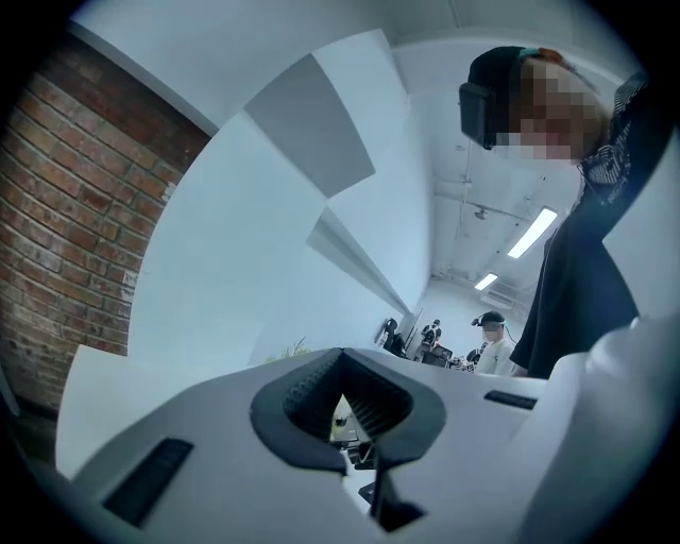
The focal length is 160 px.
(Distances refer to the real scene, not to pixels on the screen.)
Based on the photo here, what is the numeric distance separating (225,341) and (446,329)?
5.436 metres

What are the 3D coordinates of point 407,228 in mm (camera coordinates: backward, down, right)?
(-1607, -450, 698)

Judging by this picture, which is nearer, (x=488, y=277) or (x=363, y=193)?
(x=363, y=193)

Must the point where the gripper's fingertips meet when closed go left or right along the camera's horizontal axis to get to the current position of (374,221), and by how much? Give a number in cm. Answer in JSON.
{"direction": "right", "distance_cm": 20.9}

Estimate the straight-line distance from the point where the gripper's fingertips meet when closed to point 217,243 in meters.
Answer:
0.442

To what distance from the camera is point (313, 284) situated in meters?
0.997

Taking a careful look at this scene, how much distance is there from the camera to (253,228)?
43.1 cm

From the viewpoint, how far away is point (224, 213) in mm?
355

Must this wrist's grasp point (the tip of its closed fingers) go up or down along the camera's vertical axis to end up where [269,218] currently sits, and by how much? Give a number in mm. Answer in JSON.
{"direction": "up", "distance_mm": 216}

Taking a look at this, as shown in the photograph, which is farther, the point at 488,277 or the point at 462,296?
the point at 462,296

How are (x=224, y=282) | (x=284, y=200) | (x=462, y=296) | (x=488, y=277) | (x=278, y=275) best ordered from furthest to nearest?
(x=462, y=296) > (x=488, y=277) > (x=278, y=275) > (x=284, y=200) > (x=224, y=282)

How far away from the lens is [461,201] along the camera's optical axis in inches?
77.20

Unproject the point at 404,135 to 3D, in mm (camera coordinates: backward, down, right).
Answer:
(-984, -1053, 486)

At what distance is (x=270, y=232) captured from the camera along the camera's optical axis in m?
0.476

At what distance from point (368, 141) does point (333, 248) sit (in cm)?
66.6

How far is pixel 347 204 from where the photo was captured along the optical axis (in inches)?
29.89

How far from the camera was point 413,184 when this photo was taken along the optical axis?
1398mm

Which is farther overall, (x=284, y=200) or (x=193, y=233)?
(x=284, y=200)

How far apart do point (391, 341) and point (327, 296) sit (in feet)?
6.668

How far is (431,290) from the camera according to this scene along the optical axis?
15.999ft

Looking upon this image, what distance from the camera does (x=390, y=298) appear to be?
244.7 cm

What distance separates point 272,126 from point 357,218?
0.603 m

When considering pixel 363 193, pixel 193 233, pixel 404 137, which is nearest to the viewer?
pixel 193 233

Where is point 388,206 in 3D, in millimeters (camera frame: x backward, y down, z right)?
(-1115, -477, 345)

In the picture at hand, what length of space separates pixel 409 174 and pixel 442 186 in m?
1.151

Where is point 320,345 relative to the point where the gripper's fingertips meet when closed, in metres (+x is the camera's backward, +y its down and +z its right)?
(-1.203, 0.589, -0.189)

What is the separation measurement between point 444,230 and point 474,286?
8.985ft
